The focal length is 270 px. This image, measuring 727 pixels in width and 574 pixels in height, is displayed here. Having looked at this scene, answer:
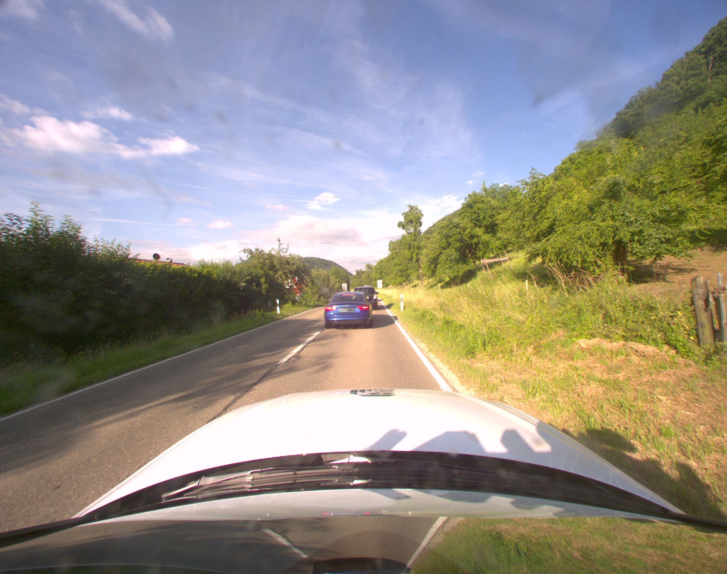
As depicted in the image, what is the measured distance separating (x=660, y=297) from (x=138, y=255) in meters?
15.4

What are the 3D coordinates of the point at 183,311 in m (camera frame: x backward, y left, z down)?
(-14.15, 9.66, 1.34)

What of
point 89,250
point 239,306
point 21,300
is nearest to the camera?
point 21,300

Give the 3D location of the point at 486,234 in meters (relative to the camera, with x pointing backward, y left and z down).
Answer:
(-25.98, -11.24, -4.81)

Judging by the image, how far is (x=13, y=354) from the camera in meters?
7.55

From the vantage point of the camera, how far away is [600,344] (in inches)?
201

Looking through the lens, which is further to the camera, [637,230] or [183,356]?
[637,230]

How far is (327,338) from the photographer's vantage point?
8197 millimetres

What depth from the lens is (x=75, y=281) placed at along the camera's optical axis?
8.13 metres

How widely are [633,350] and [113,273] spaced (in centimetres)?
1420

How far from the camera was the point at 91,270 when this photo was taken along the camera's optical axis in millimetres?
8727

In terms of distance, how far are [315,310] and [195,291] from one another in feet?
27.2

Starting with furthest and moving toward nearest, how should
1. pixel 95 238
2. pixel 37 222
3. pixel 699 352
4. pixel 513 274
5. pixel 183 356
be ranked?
pixel 513 274 → pixel 95 238 → pixel 37 222 → pixel 183 356 → pixel 699 352

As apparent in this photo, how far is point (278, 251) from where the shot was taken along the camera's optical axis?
26.6 metres

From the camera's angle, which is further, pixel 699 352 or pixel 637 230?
pixel 637 230

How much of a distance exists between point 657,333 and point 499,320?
3155 millimetres

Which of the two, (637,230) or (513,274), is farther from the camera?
(513,274)

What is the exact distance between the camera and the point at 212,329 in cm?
1189

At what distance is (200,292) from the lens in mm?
15026

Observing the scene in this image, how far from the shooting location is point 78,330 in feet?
28.9

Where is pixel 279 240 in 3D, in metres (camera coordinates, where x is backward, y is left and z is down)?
(-26.53, 8.67, -4.28)

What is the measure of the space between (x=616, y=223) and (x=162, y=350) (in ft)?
45.7

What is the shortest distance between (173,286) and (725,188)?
2402cm
